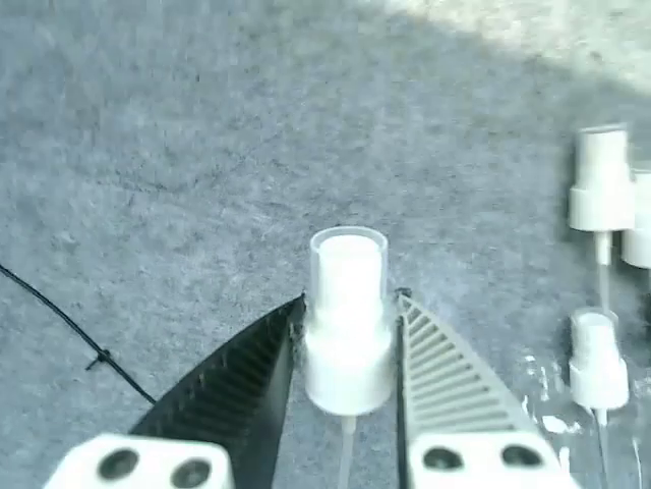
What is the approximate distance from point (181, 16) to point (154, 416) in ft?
0.507

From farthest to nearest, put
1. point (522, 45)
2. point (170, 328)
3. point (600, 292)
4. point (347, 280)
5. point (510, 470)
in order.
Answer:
point (170, 328) → point (600, 292) → point (522, 45) → point (347, 280) → point (510, 470)

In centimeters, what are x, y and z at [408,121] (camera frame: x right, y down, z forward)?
(3.3, -4.9, 18.4)

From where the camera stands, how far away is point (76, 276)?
21.7cm

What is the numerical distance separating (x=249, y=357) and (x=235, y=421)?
0.072 ft

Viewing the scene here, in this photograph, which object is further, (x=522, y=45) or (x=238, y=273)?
(x=238, y=273)

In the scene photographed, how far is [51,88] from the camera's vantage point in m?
0.193

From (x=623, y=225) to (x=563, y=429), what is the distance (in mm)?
102

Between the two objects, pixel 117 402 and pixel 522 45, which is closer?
pixel 522 45

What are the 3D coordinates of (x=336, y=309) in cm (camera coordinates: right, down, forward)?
(0.3, 1.7, 12.0)

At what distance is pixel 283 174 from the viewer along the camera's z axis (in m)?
0.195

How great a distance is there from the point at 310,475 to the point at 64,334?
14.1cm

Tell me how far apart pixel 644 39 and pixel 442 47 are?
73 mm

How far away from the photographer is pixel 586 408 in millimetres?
212

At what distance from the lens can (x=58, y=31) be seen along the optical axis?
18.6cm

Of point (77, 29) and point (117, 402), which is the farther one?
point (117, 402)

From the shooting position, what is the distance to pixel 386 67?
0.179 m

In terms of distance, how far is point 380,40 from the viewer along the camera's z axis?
0.177m

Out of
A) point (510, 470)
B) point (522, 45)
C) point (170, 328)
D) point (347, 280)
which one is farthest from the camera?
point (170, 328)

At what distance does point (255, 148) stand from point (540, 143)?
115mm

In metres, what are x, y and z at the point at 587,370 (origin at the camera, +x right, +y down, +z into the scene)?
(0.110, 0.053, 0.193)

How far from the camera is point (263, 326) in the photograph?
0.123m

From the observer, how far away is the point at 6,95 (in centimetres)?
19.5
